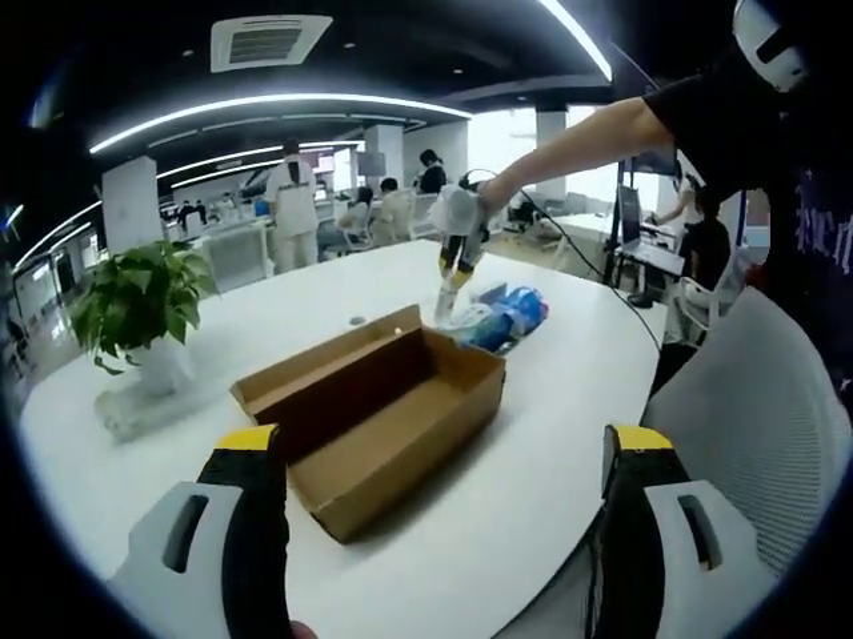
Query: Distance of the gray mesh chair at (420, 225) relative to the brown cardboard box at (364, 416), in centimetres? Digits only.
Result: 318.0
